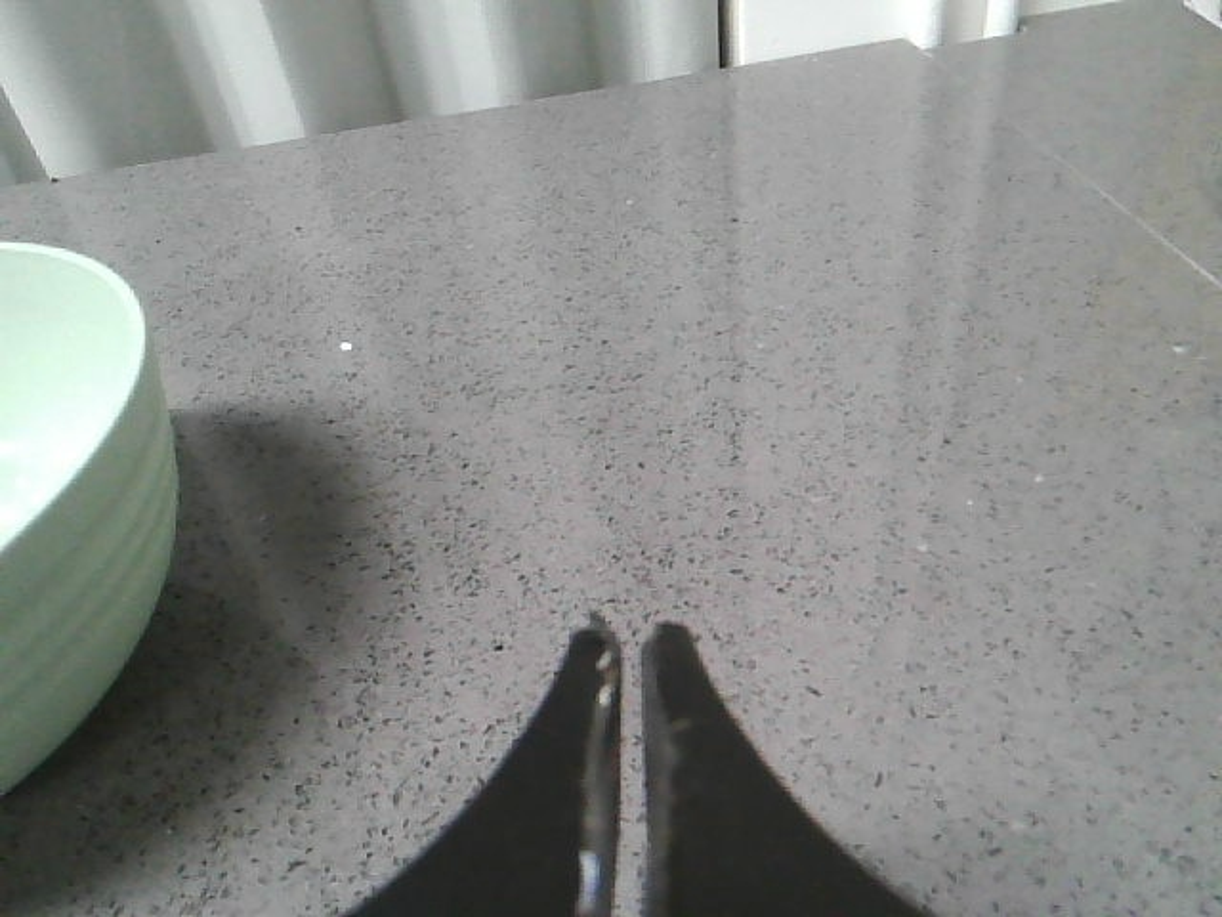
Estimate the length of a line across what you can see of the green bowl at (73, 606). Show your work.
True span ≈ 12.5 cm
Opposite edges: (88, 258), (88, 709)
Span in the image = 709 - 258 = 451 px
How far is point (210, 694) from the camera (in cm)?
26.7
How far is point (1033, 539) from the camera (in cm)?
27.9
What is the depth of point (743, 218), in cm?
45.0
